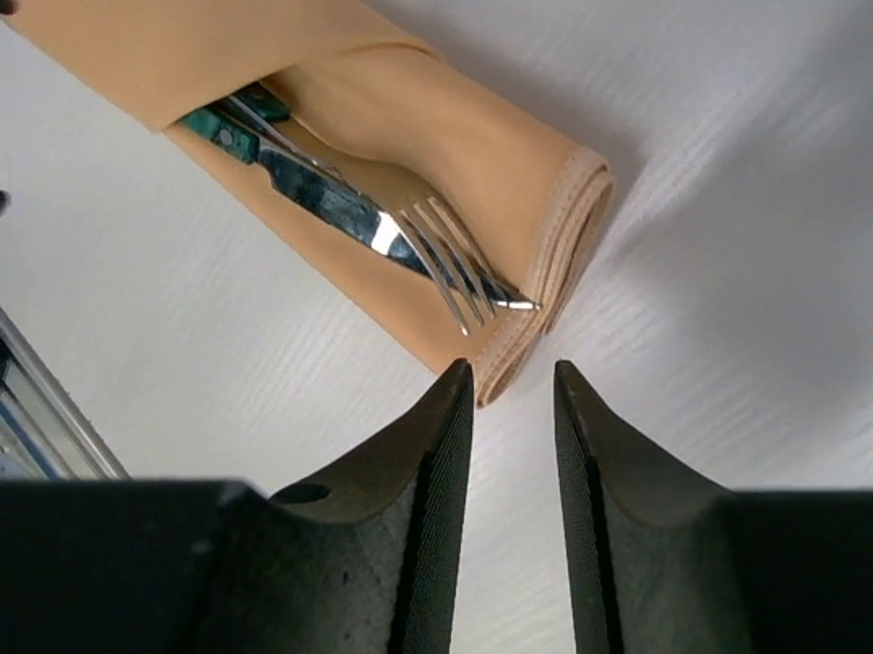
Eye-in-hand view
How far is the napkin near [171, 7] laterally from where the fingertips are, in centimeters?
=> Left 11.9 cm
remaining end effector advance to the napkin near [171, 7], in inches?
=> Around 5.2 in
